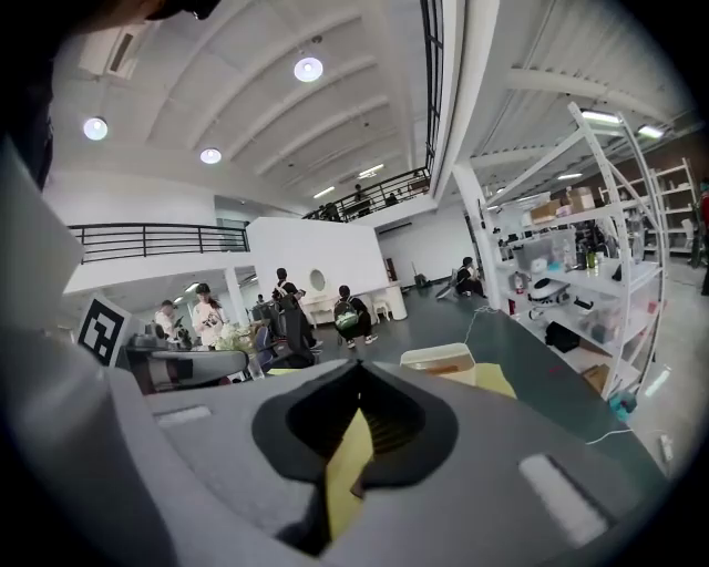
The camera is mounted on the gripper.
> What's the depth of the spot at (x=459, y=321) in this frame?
Roughly 91.4 inches.
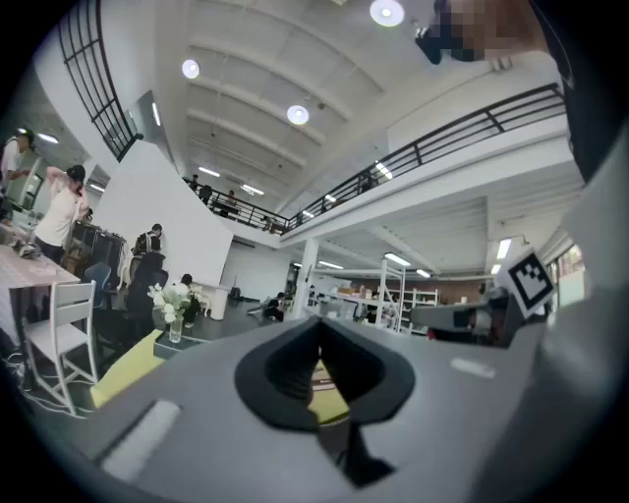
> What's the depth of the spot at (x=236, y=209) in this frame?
Roughly 198.5 inches.
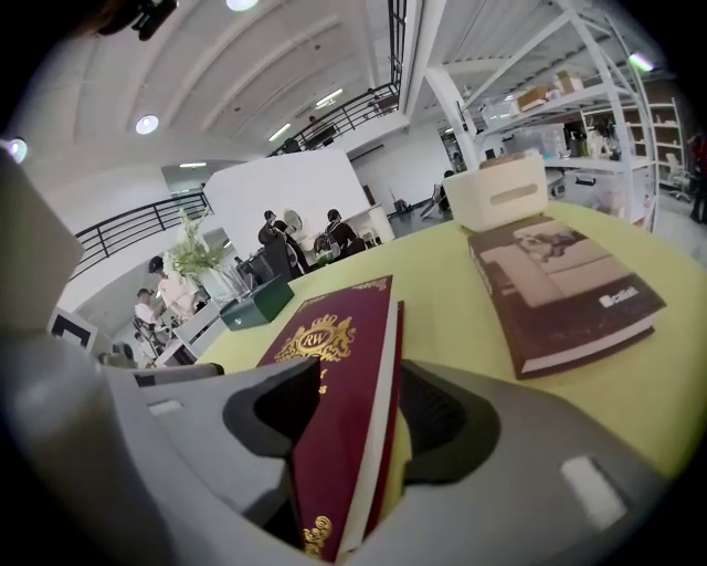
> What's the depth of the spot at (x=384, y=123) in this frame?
Roughly 131.4 inches.
